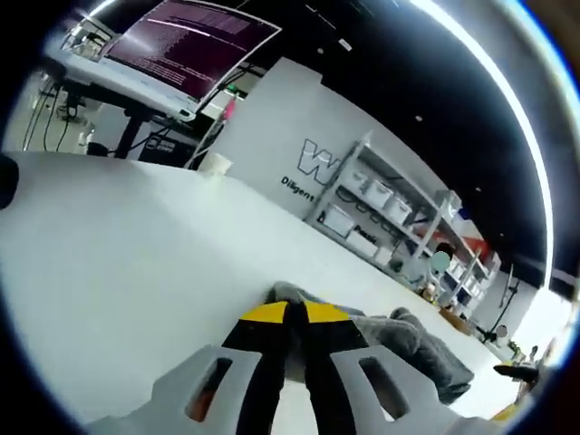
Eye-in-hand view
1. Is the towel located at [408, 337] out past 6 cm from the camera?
Yes.
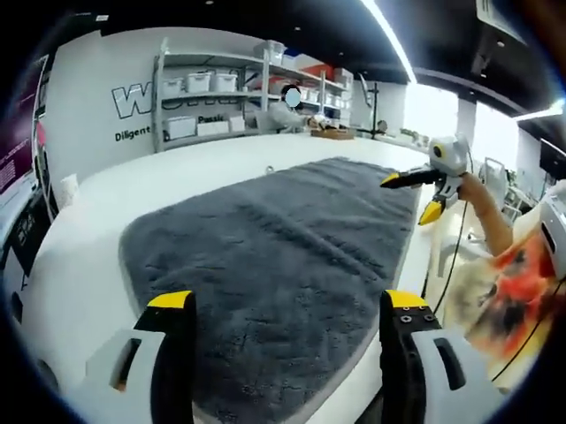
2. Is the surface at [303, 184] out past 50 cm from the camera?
No.
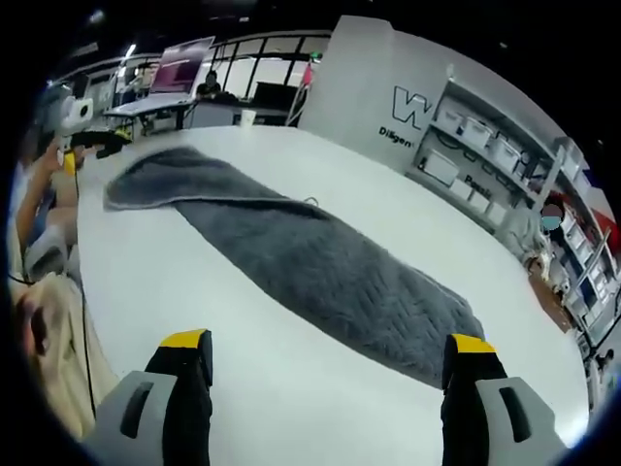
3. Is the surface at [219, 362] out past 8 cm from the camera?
Yes.
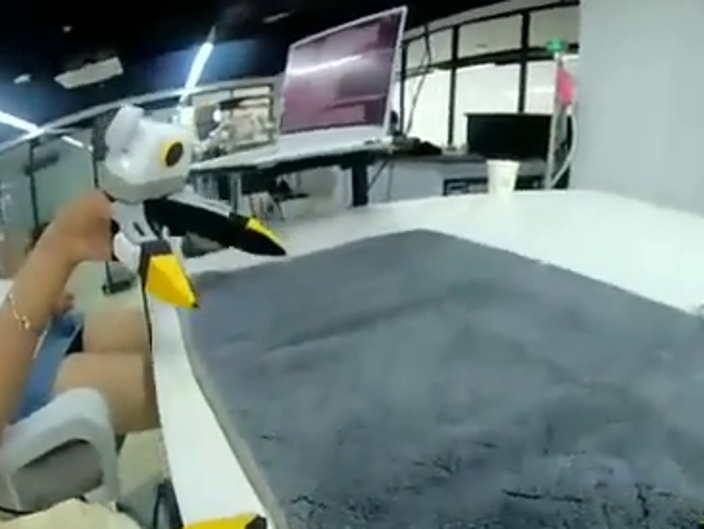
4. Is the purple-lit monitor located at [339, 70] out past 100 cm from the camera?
No.
